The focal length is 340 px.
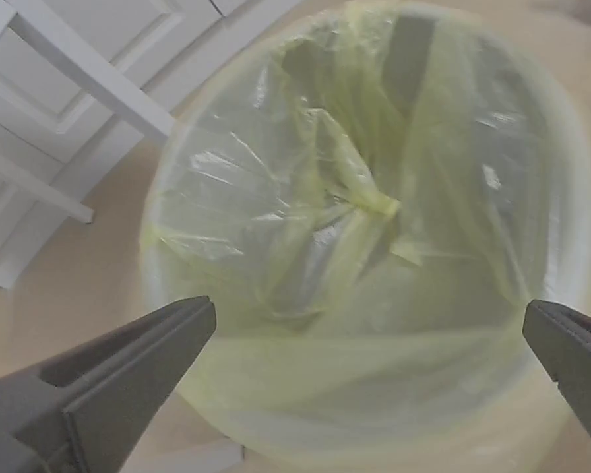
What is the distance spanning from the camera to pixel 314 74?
0.20 m

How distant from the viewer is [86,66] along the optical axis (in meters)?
0.25

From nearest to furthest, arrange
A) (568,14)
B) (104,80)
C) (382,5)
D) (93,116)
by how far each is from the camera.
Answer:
1. (382,5)
2. (104,80)
3. (568,14)
4. (93,116)

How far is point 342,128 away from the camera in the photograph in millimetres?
225

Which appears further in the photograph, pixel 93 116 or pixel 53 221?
pixel 53 221

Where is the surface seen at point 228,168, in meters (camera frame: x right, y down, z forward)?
(-0.041, -0.040, 0.208)

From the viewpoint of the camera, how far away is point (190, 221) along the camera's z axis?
198 millimetres

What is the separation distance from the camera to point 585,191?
0.11 meters

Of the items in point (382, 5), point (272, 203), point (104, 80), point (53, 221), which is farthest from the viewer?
point (53, 221)

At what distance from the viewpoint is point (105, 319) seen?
553 mm

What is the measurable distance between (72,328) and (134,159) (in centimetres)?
32.9

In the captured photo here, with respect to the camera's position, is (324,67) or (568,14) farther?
(568,14)

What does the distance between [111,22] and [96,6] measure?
35 mm

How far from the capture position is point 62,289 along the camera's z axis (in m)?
0.63

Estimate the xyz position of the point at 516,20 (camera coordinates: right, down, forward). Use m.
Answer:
(0.315, -0.300, 0.357)

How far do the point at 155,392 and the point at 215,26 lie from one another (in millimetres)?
616

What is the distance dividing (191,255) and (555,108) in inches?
8.03

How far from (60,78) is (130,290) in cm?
35.1

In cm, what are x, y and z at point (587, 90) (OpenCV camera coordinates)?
(35.4, -16.0, 29.4)

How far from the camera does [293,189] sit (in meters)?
0.23

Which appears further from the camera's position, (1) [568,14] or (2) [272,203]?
(1) [568,14]

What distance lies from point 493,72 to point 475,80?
0.039ft

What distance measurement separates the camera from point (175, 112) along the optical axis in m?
0.63
